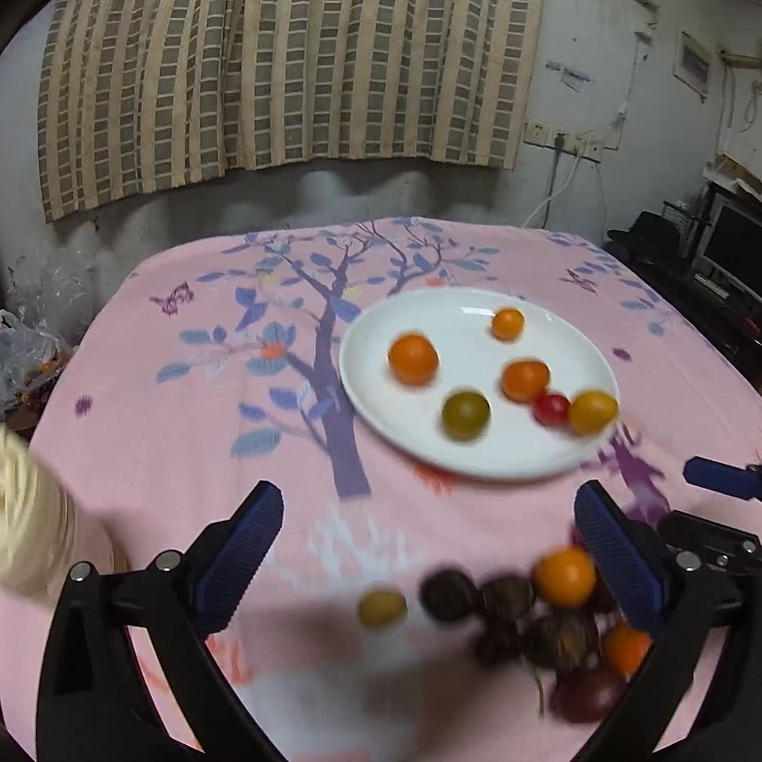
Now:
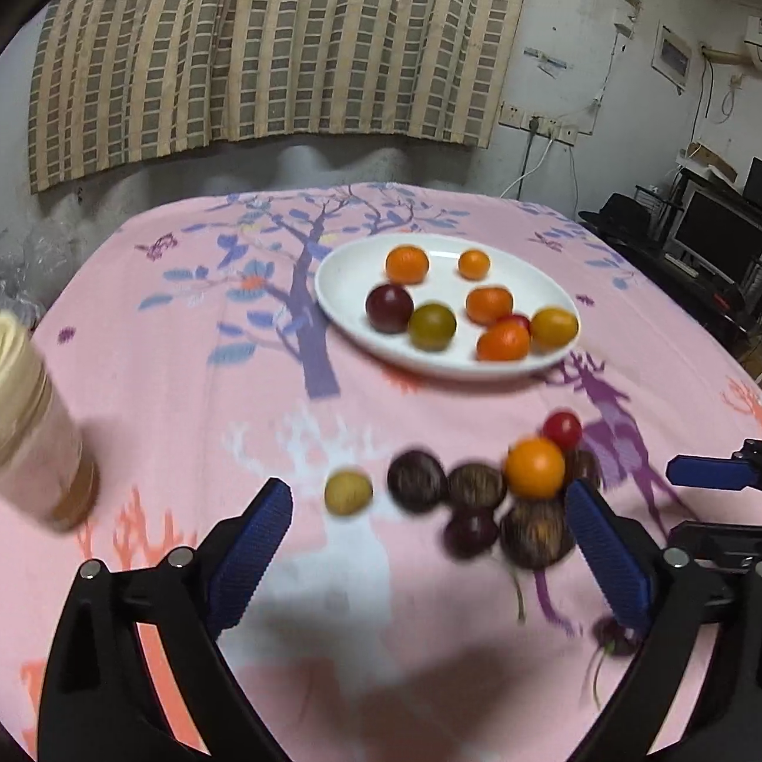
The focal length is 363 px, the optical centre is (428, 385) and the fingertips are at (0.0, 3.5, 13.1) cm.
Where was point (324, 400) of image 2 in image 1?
[354, 501]
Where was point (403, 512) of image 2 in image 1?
[435, 622]
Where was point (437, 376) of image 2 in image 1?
[470, 475]
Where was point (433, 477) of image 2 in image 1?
[465, 593]
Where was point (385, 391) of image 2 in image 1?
[417, 492]
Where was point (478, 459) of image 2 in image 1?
[510, 571]
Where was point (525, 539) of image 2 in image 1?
[552, 652]
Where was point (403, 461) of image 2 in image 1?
[436, 581]
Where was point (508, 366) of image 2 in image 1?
[543, 460]
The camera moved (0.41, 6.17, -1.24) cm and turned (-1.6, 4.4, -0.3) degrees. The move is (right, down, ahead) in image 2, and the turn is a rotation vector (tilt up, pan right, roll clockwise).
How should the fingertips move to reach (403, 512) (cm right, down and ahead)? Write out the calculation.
Same point in image 1: (435, 622)
Lens distortion: too large to triangulate
Depth by eye ≈ 19.6 cm
Right of the camera ≈ -1.4 cm
Down from the camera ≈ 7.2 cm
Offset = (right, down, depth) - fingertips = (-1.4, 7.2, 19.6) - (0.0, 3.5, 13.1) = (-1.4, 3.7, 6.5) cm
Between the fingers? no
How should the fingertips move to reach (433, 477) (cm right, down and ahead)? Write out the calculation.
Same point in image 1: (465, 593)
Lens distortion: too large to triangulate
Depth by eye ≈ 19.0 cm
Right of the camera = (x - centre x) * depth / focal length = (433 - 428) * 19.0 / 363 = 0.3 cm
Down from the camera = (y - centre y) * depth / focal length = (477 - 385) * 19.0 / 363 = 4.8 cm
Offset = (right, down, depth) - fingertips = (0.3, 4.8, 19.0) - (0.0, 3.5, 13.1) = (0.3, 1.3, 5.9) cm
Between the fingers? no
